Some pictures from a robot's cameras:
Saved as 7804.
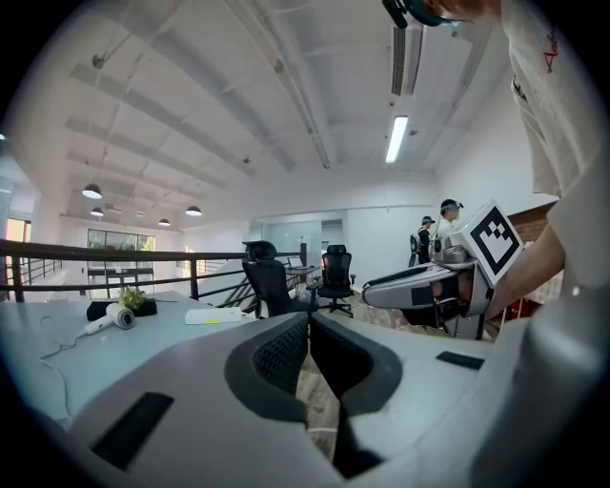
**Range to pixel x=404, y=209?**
approximately 3.25 meters

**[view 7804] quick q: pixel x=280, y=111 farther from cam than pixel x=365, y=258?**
no

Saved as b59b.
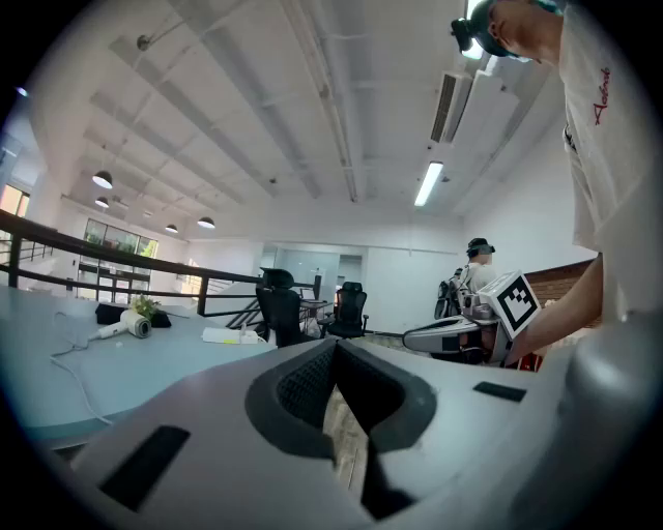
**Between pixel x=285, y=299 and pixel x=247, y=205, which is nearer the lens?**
pixel x=285, y=299

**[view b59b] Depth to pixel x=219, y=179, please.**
approximately 3.80 meters

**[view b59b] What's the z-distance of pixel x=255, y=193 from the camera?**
approximately 4.51 meters

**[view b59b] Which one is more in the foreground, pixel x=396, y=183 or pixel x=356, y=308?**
pixel x=356, y=308

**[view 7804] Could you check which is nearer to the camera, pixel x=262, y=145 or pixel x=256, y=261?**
pixel x=256, y=261

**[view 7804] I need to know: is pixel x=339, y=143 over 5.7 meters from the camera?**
no

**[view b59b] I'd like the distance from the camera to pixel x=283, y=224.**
approximately 4.48 meters

